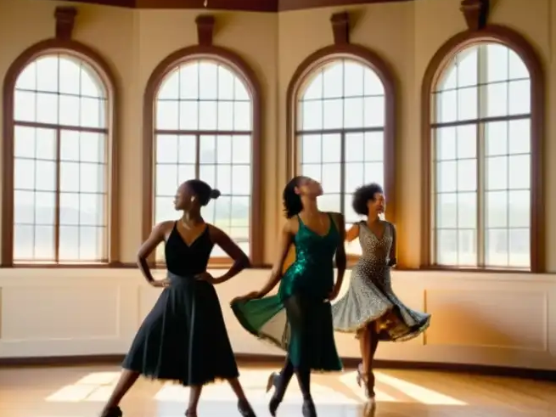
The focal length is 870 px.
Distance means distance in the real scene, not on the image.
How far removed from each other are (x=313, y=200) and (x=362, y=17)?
144 inches

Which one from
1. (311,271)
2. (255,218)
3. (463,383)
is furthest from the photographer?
(255,218)

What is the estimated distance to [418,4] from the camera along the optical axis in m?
8.35

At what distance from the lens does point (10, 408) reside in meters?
5.99

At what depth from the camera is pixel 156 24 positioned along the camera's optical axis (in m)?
8.65

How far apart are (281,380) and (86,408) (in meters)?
1.45

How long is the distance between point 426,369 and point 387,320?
5.27ft

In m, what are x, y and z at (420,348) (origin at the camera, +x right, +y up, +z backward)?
(1.31, -1.29, -8.07)

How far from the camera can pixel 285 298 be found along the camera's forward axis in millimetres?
5373

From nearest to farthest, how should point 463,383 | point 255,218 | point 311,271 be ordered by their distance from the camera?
point 311,271, point 463,383, point 255,218

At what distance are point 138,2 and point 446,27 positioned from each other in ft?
9.93

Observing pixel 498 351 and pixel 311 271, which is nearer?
pixel 311 271

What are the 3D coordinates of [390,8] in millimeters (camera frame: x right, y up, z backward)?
(1089, 1926, -8427)

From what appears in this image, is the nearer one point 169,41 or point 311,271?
point 311,271

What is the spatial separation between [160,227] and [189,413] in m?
1.11

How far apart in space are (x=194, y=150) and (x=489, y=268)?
308 cm

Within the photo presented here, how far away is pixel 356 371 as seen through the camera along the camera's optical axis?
311 inches

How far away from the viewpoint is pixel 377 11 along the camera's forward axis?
27.8 feet

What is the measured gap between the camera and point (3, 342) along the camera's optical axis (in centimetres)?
809

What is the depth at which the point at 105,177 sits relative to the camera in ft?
28.2

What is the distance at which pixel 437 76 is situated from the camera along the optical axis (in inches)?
325

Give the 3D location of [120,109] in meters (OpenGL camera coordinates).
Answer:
(-1.56, 0.97, -8.59)

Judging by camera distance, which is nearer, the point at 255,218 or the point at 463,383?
the point at 463,383
